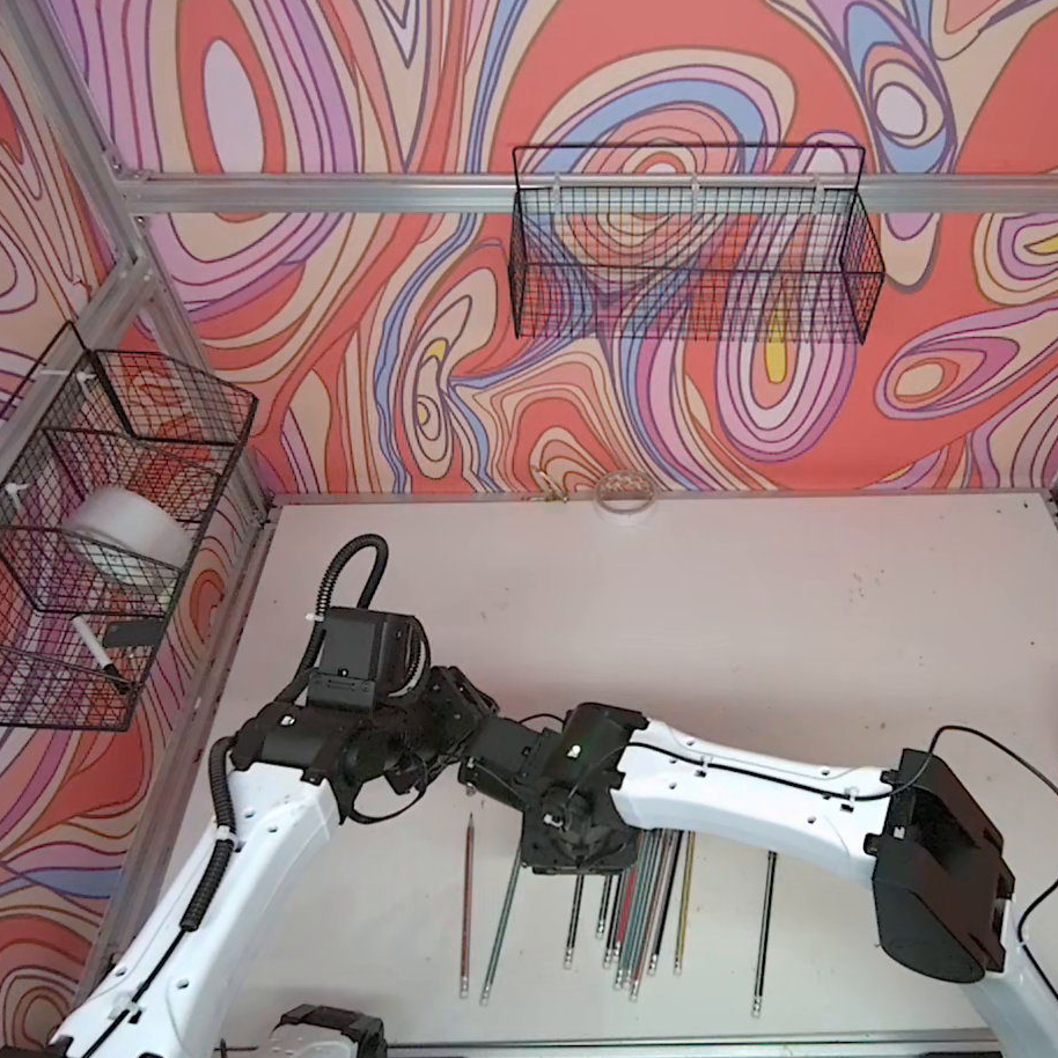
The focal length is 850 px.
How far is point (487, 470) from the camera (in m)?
1.226
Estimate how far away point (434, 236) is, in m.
0.970
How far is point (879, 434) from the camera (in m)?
1.193
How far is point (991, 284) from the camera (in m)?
1.026
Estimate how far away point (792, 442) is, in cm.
120.2
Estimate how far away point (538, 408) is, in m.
1.148
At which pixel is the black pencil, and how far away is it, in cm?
(769, 891), 87.1 cm
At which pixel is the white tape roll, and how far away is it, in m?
(132, 520), 0.752 m
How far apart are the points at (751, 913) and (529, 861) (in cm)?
26.5
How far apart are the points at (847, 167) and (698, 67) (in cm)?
19.4
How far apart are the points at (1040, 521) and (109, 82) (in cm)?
123.3
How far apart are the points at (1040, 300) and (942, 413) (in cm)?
18.3
